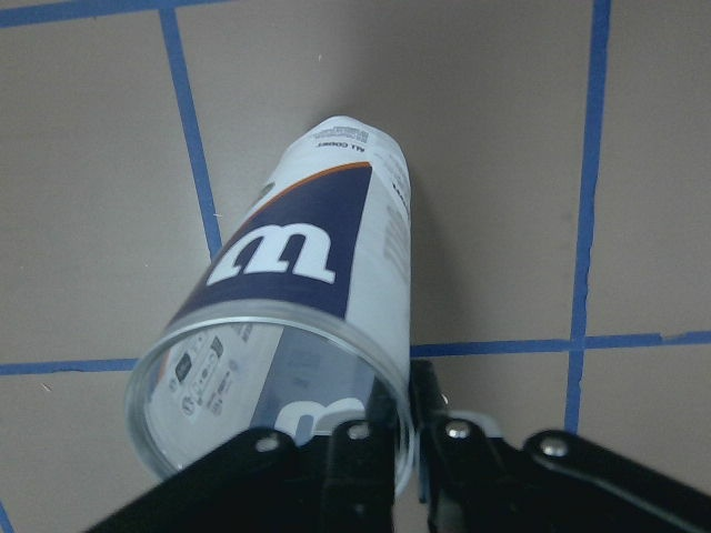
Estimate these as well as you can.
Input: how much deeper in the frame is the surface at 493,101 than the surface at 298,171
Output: ~8.7 cm.
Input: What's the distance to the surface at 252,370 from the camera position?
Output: ~19.6 cm.
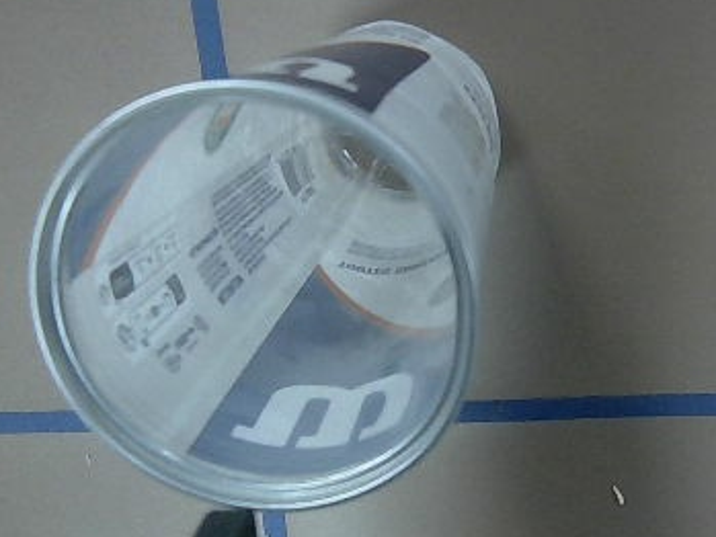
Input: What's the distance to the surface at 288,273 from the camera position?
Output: ~26.3 cm.
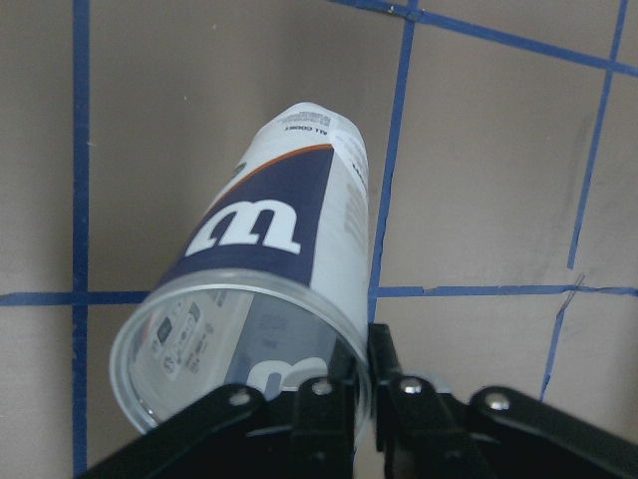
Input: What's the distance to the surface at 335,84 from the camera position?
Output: ~37.2 cm.
